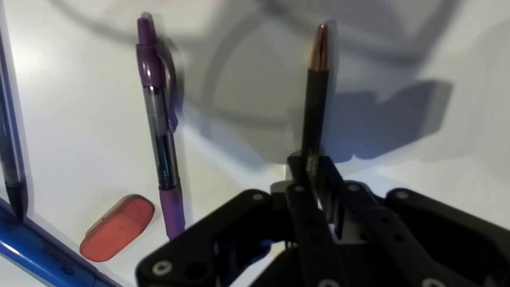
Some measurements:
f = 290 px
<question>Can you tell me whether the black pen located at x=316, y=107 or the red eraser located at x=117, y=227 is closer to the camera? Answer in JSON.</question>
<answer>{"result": "black pen"}</answer>
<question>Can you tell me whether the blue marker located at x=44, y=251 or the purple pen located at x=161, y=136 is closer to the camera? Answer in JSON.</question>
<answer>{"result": "purple pen"}</answer>
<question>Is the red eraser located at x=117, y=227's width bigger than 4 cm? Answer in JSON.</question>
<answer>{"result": false}</answer>
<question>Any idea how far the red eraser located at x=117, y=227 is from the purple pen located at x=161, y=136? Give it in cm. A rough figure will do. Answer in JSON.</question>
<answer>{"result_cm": 7}</answer>
